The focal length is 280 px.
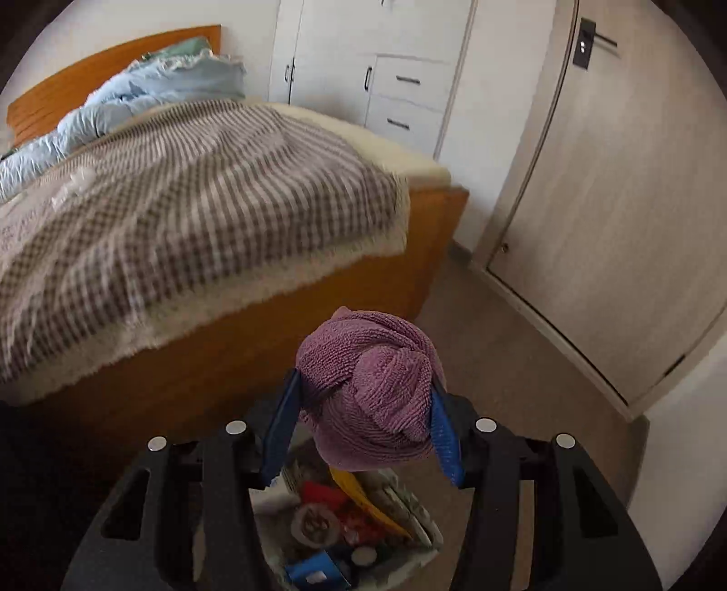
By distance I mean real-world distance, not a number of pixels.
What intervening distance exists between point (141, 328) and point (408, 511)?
37.9 centimetres

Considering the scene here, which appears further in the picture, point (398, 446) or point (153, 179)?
point (153, 179)

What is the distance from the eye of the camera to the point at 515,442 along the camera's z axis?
0.214 ft

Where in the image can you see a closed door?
[614, 204]

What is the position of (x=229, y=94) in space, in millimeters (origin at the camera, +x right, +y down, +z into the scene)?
(-442, -694, 668)

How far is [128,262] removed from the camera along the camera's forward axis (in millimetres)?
177

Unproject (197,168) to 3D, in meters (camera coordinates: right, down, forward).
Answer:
(-0.212, -0.172, 0.288)

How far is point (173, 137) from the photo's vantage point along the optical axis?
17.89 inches

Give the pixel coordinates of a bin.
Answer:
[409, 564]

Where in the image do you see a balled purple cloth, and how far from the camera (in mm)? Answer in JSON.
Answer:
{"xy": [373, 391], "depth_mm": 99}

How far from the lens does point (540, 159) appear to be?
2.089 feet

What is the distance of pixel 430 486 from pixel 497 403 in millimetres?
286

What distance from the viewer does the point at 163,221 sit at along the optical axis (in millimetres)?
209

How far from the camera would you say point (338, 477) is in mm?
349

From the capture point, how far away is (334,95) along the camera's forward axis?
46.57 inches

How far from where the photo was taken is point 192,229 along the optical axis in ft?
0.70

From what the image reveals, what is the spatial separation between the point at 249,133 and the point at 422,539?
2.440ft

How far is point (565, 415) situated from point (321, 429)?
839 mm

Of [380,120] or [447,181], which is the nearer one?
[447,181]

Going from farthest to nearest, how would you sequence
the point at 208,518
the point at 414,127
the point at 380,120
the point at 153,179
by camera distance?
the point at 380,120 > the point at 414,127 > the point at 153,179 > the point at 208,518
